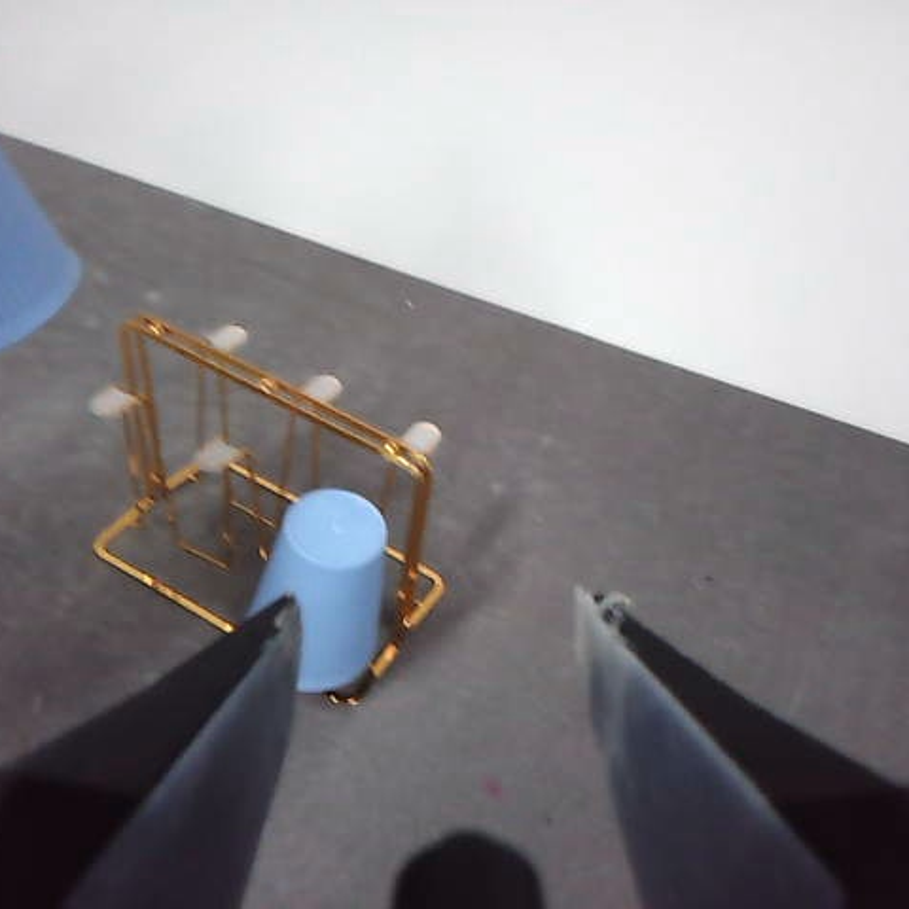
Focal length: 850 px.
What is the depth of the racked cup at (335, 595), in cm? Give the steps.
Real span: about 7.1 cm
Endpoints: (265, 569), (380, 612)
Span in the image = sqrt((380 - 265)^2 + (612 - 569)^2) = 123 px
Depth = focal length * real span / span in the image = 850 * 7.1 / 123 = 49.1 cm
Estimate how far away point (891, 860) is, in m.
0.06
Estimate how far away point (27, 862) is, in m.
0.06
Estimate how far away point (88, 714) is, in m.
0.52
